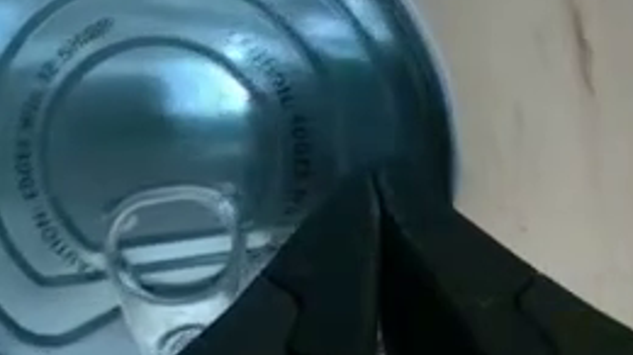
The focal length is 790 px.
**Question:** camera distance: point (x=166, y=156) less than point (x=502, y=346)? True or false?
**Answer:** False.

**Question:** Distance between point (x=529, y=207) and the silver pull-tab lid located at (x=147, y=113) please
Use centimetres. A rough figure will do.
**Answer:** 7 cm.

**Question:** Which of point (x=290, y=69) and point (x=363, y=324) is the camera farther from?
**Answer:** Point (x=290, y=69).

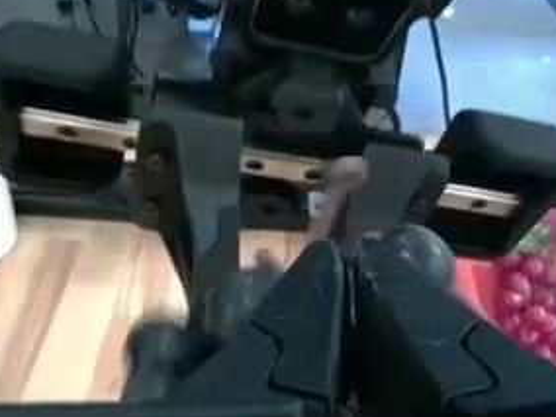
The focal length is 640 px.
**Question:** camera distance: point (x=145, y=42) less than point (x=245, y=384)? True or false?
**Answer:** False.

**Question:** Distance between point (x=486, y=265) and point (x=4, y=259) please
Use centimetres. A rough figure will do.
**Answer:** 43 cm.

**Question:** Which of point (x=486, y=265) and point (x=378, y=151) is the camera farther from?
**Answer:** Point (x=486, y=265).

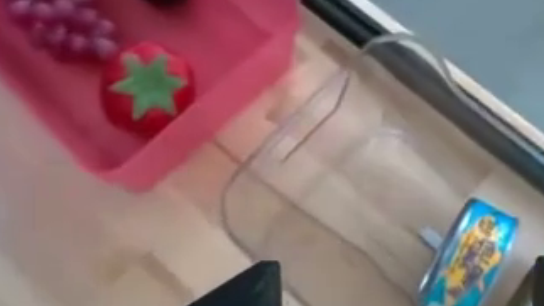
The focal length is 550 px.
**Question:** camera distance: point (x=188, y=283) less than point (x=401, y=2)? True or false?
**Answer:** True.

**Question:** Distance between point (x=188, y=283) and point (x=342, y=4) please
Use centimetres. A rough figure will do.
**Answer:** 25 cm.

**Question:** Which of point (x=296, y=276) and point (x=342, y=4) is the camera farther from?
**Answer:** Point (x=342, y=4).

